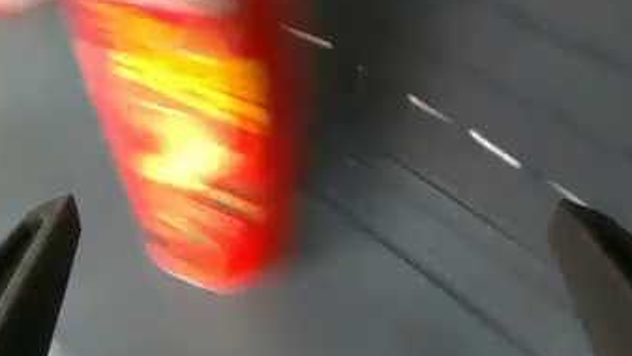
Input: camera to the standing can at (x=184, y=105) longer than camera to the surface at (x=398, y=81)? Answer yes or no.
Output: no
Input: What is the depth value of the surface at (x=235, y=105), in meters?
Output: 0.230 meters
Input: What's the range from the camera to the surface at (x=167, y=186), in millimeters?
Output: 264 millimeters
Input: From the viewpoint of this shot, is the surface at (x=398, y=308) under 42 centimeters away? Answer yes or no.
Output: yes
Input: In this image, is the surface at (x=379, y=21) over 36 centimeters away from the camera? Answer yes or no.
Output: no
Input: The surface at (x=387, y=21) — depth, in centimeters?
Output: 27.3 centimeters
